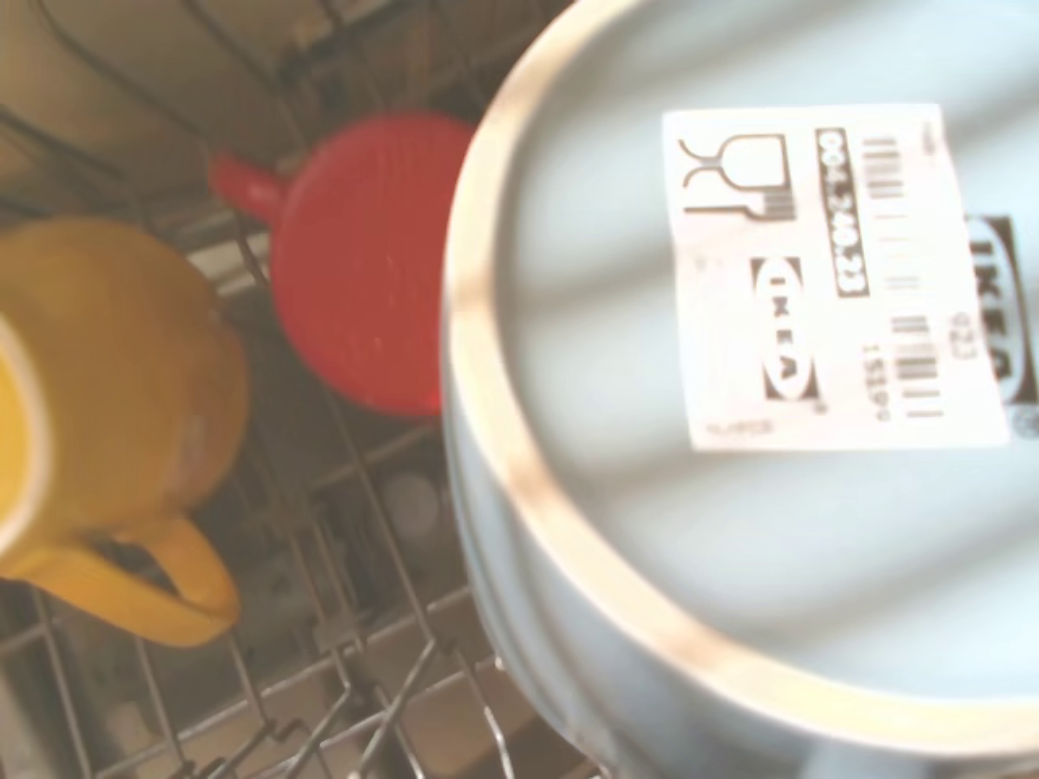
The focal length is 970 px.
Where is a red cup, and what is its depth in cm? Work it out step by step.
Position in the image: (367, 262)
Edge pixels: (314, 371), (344, 129)
Size in the image = sqrt((344 - 314)^2 + (371 - 129)^2) = 244 px
True size ≈ 6.2 cm
Distance = focal length * true size / size in the image = 970 * 6.2 / 244 = 24.6 cm
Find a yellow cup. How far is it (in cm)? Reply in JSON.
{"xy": [114, 406], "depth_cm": 25.6}
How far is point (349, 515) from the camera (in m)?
0.347
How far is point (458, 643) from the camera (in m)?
0.342
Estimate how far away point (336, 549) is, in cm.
33.9
